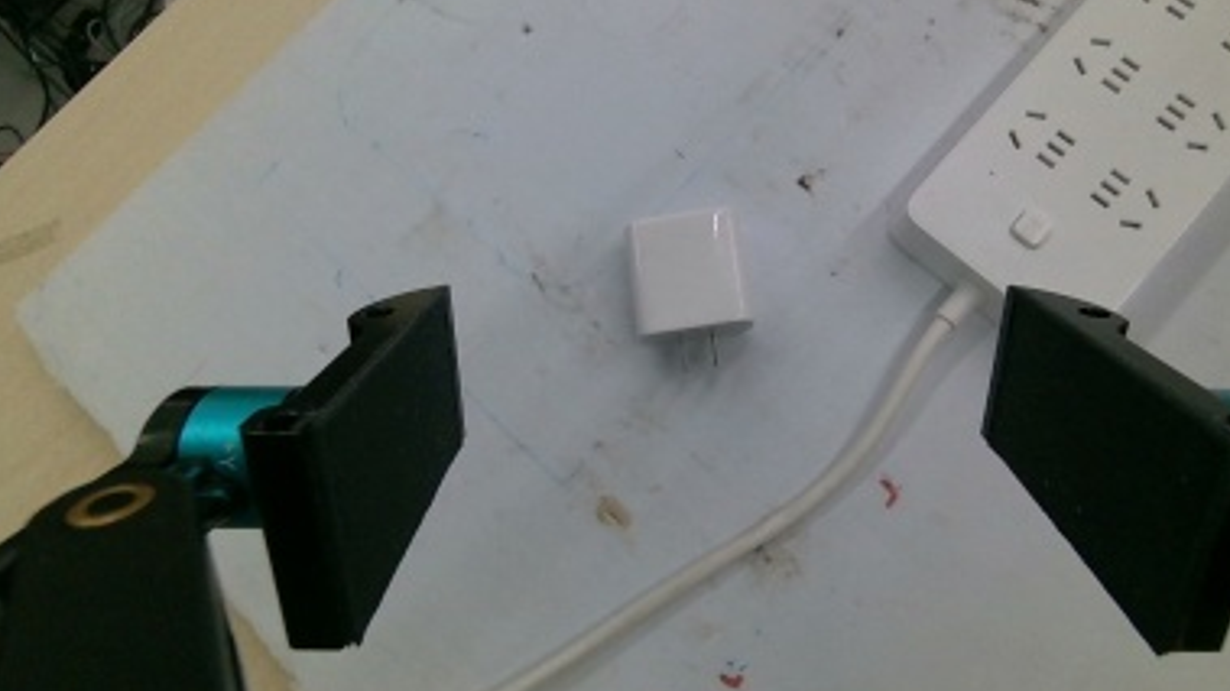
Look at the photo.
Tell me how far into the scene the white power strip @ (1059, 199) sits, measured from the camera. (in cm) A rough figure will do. 27 centimeters
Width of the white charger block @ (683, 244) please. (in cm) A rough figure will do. 4 centimeters
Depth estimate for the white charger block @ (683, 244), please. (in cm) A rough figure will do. 29 centimeters
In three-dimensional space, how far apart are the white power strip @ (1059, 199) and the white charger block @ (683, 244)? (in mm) 147 millimeters
